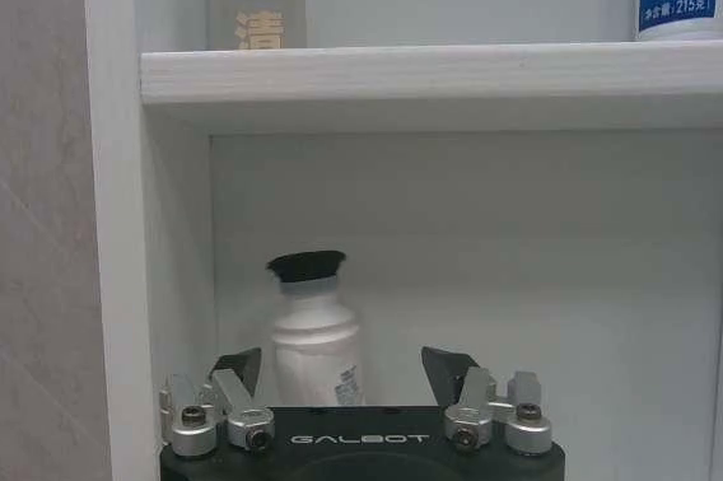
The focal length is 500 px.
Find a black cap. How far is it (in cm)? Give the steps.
Location: (303, 266)
Opposite edges: (273, 271), (341, 261)
Apparent size = √((341 − 273)² + (271 − 261)²) = 69 px
Actual size ≈ 3.0 cm
Distance = focal length × actual size ÷ apparent size = 500 × 3.0 ÷ 69 = 21.7 cm
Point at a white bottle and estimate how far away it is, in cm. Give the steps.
Location: (313, 336)
Opposite edges: (272, 333), (357, 327)
Apparent size = √((357 − 272)² + (333 − 327)²) = 85 px
Actual size ≈ 3.7 cm
Distance = focal length × actual size ÷ apparent size = 500 × 3.7 ÷ 85 = 21.8 cm
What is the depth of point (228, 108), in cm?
18.1
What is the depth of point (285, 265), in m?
0.215
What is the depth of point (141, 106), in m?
0.161
